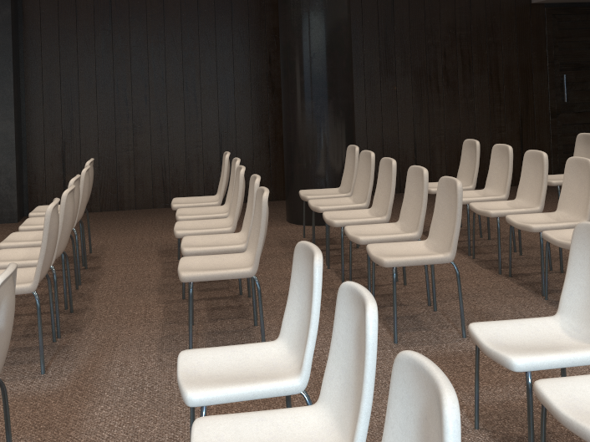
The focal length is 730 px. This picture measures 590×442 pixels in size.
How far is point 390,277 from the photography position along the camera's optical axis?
5835mm

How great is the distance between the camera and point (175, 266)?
637cm

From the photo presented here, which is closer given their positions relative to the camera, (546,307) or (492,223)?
(546,307)

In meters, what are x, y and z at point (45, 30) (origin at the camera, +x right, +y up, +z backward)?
(-3.05, 2.29, -8.61)

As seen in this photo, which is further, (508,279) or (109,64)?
(109,64)

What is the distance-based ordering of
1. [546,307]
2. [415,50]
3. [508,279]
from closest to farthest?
[546,307] → [508,279] → [415,50]

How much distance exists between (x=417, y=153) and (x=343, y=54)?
254cm

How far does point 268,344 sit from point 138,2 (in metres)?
6.70

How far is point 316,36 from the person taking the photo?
7.48m

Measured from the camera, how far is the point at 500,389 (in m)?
3.83

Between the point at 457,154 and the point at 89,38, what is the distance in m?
5.02

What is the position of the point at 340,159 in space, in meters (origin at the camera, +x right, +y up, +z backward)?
(0.48, 0.65, -7.78)

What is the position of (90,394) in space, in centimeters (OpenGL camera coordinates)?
(-103, -85, -390)

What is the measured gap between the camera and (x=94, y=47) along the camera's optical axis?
28.7ft

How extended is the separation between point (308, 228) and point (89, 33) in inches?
145

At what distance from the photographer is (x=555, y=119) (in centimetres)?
1000

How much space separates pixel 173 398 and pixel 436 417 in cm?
236

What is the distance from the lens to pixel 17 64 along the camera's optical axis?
8.56 meters

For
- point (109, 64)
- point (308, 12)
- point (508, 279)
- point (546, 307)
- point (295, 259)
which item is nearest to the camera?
point (295, 259)

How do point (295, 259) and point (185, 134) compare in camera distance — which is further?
point (185, 134)

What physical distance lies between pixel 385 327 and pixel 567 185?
6.37 ft

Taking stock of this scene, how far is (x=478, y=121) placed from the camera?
9815 mm

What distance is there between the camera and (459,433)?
5.12 feet
